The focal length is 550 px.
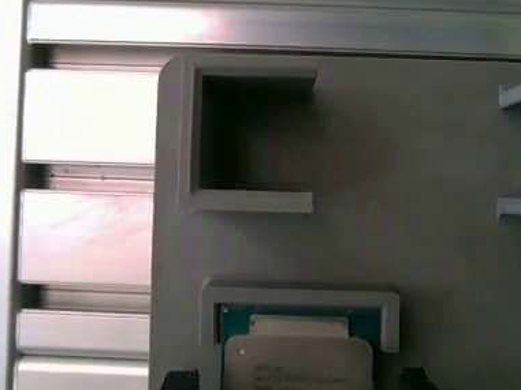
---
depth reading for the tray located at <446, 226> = 17 cm
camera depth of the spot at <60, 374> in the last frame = 18 cm
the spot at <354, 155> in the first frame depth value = 17 cm
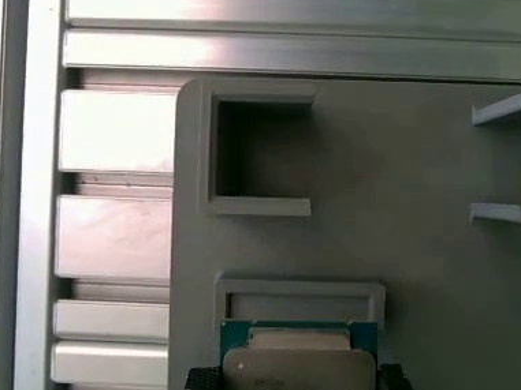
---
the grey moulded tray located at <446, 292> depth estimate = 20 cm
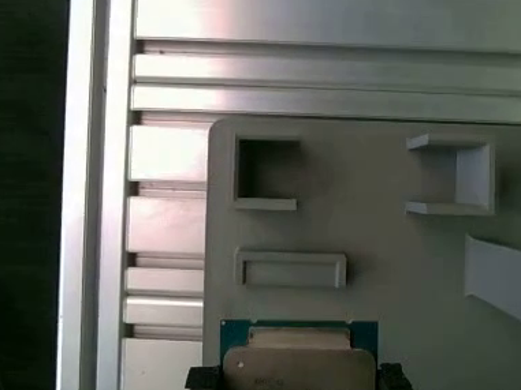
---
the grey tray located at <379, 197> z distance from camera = 29 cm
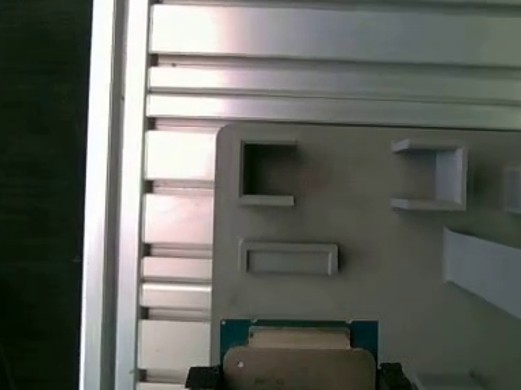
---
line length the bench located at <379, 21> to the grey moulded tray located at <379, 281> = 16 cm
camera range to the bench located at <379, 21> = 34 cm
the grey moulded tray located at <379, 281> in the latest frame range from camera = 33 cm
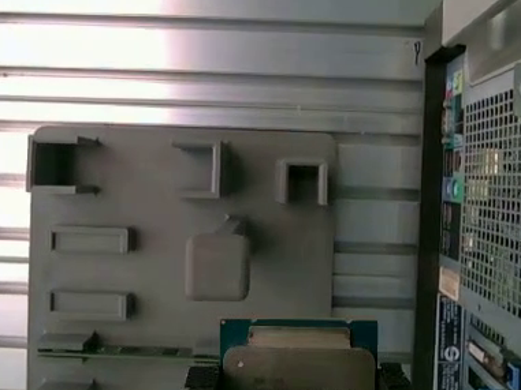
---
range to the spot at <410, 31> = 39 cm
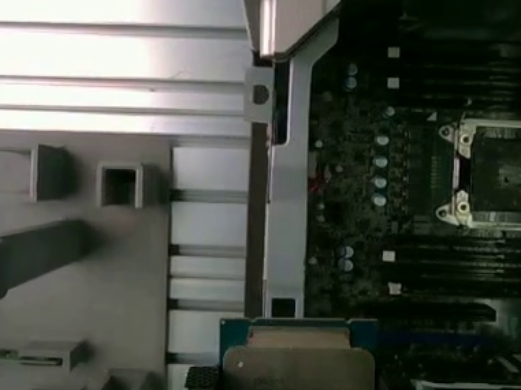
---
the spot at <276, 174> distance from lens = 23 cm
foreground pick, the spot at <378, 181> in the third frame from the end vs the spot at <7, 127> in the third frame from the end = The spot at <378, 181> in the third frame from the end
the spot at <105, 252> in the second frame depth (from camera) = 21 cm
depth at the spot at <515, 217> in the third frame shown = 29 cm
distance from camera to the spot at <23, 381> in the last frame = 40 cm
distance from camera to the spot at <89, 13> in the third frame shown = 30 cm
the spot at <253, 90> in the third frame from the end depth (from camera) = 34 cm
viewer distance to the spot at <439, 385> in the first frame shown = 17 cm
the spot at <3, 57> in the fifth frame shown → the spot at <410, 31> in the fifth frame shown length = 30 cm
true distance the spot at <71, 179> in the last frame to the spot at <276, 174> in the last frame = 21 cm
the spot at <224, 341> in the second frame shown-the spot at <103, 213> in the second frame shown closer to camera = The spot at <224, 341> in the second frame shown
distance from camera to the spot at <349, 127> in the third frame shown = 29 cm
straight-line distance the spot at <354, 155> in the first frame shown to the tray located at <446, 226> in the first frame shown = 4 cm
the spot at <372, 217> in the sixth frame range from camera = 37 cm
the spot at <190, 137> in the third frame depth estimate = 30 cm
